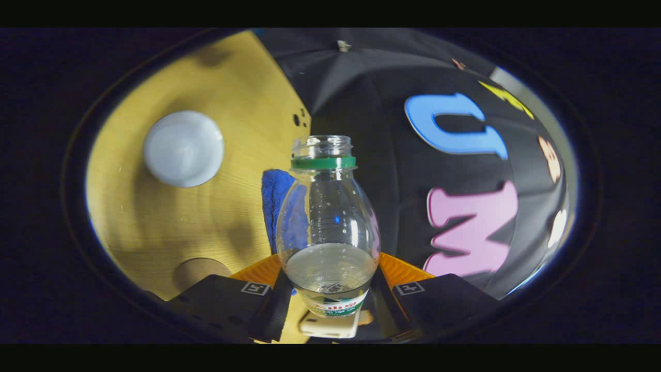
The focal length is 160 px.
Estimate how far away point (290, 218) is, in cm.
8.8
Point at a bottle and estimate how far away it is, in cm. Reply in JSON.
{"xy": [327, 228], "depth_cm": 8.4}
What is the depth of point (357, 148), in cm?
45.1
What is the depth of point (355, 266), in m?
0.088
